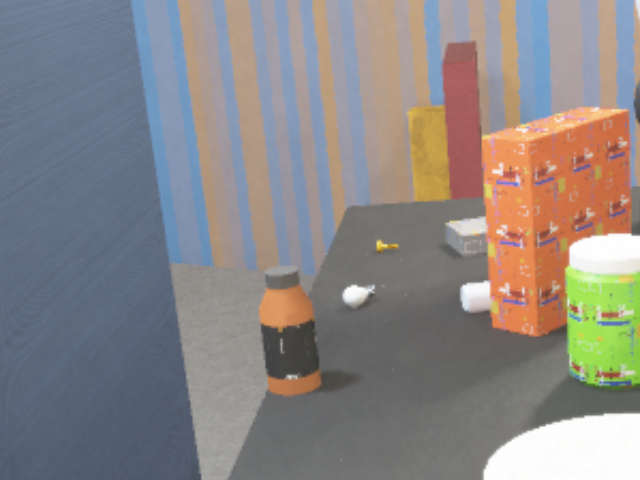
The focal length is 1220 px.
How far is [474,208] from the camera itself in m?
1.689

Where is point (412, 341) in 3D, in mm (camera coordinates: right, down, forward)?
(90, 100, 1196)

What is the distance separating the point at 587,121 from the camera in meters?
1.187

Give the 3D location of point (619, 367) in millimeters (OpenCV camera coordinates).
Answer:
(251, 107, 1018)

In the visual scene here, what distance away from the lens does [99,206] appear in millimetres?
1548

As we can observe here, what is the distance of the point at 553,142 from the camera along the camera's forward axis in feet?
3.767

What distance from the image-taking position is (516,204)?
115.2 centimetres

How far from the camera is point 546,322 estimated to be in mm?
1178

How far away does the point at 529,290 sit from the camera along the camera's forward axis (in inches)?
45.87

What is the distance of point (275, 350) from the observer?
1.085 meters

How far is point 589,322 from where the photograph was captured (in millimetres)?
1019
